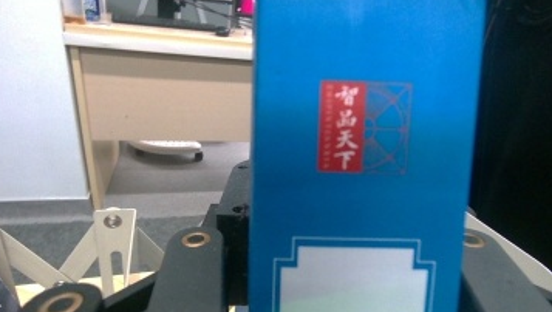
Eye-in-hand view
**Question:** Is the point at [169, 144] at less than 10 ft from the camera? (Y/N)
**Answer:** Y

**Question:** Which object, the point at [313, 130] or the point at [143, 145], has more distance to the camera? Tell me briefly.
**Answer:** That's the point at [143, 145].

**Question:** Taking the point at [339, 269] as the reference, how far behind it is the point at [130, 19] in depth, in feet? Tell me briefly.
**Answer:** It's 4.4 ft farther away.

